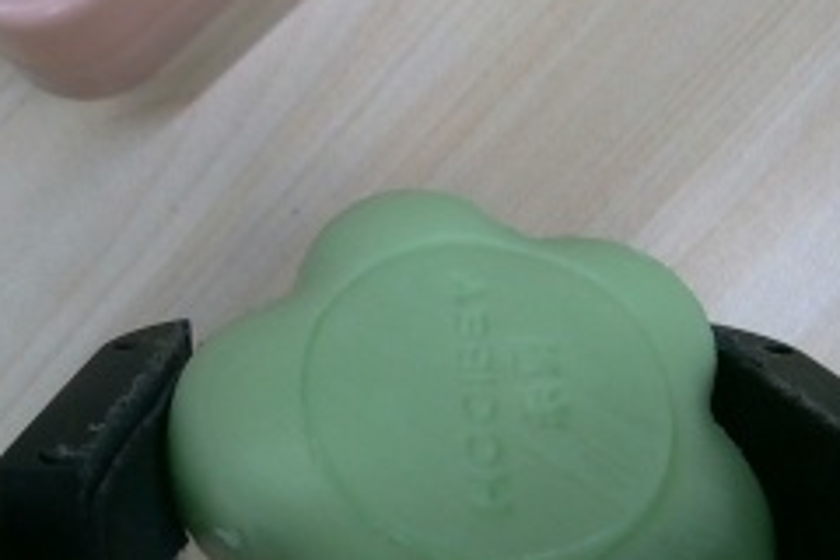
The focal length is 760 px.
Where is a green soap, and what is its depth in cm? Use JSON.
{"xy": [463, 481], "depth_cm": 7.2}
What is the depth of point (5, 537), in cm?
6.7
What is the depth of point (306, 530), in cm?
7.1
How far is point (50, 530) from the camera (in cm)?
6.6
